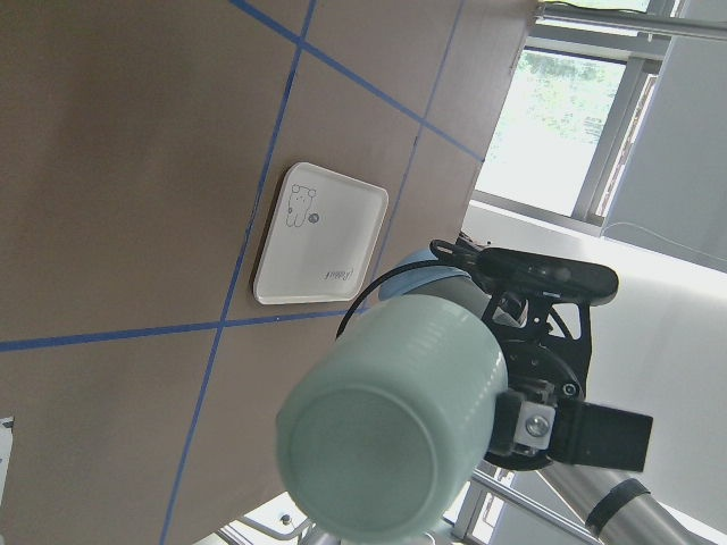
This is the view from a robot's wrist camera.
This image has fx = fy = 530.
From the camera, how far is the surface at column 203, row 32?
56.7 centimeters.
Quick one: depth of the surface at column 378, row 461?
24.5 centimeters.
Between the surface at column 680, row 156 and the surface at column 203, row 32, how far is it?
208.1 centimeters.
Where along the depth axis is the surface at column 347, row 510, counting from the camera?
25.3 centimeters.
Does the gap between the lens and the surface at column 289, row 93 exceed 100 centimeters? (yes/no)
No.
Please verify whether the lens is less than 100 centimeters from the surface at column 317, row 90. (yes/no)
Yes.
